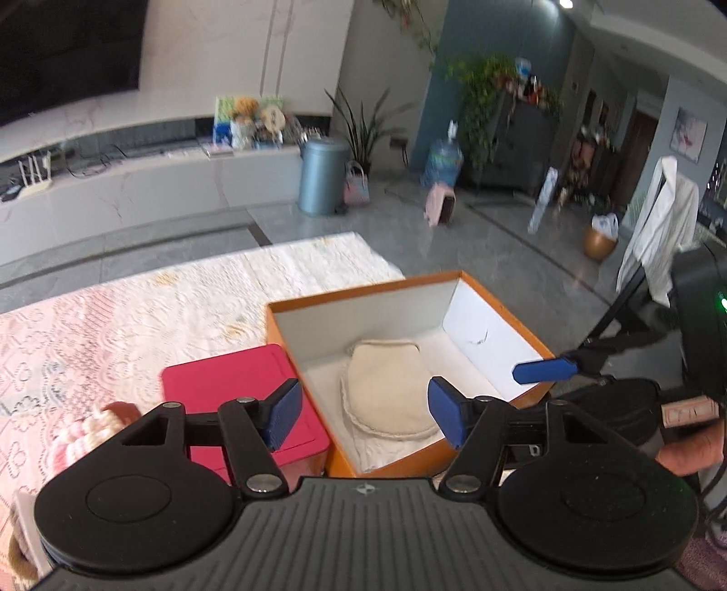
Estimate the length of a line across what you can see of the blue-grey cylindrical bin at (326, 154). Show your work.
True size ≈ 23.2 cm
Edges: (301, 174), (345, 179)
Apparent size = sqrt((345 - 301)^2 + (179 - 174)^2) = 44 px
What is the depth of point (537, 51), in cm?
231.1
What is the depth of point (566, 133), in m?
3.27
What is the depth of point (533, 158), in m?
2.85
